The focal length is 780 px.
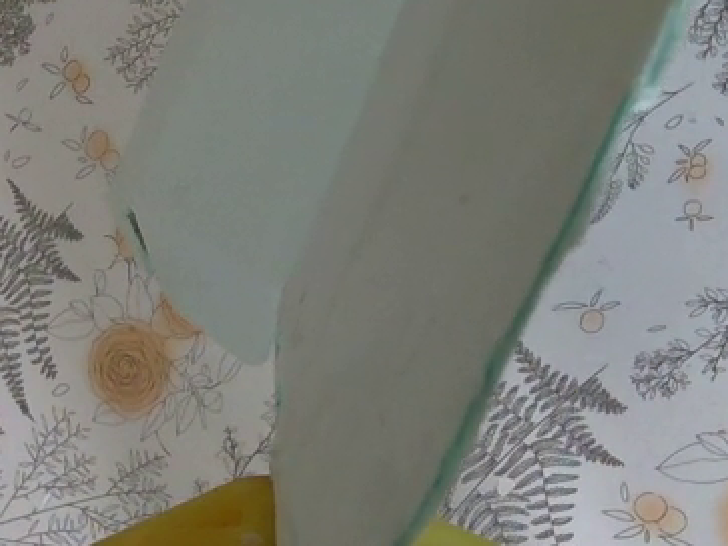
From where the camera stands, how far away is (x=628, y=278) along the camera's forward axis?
290 millimetres

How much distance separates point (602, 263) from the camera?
0.291 metres

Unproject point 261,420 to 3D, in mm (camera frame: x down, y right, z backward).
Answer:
(60, -42, -320)

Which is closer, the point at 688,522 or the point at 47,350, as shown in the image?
the point at 688,522

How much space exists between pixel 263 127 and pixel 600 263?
130mm

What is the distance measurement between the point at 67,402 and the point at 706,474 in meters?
0.256

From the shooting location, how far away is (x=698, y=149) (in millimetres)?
284

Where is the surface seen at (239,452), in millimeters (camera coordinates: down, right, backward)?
(74, -52, -322)

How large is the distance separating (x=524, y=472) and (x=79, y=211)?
0.215 meters

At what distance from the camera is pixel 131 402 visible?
33.3 centimetres

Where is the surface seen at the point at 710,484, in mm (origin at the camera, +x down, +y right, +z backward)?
(72, 118, -285)

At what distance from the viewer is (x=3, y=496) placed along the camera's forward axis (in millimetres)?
348

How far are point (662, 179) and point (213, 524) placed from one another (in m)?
0.247

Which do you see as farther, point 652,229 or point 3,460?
point 3,460

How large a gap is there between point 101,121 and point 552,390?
0.717 ft

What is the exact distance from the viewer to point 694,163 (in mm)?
284

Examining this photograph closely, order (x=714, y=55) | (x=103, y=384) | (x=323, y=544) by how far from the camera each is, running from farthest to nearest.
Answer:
(x=103, y=384)
(x=714, y=55)
(x=323, y=544)

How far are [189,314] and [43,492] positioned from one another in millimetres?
110

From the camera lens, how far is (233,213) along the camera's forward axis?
284 mm

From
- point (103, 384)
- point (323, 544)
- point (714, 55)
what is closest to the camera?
point (323, 544)

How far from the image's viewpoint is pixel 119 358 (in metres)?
0.334

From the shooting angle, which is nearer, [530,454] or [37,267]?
[530,454]

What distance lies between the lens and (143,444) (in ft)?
1.090
